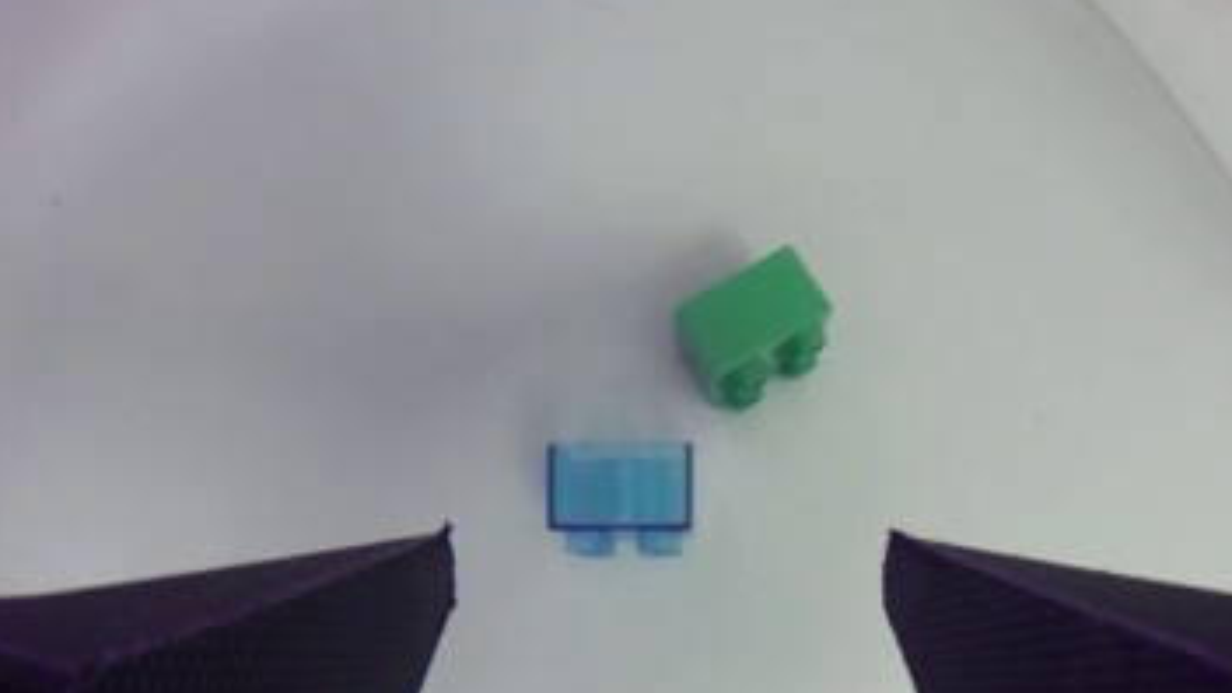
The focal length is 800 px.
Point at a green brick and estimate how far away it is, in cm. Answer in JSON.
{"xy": [757, 330], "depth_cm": 17.8}
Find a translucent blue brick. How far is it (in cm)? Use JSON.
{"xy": [628, 488], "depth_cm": 17.0}
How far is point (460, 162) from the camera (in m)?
0.230
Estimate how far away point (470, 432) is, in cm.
20.6
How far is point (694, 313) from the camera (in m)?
0.180
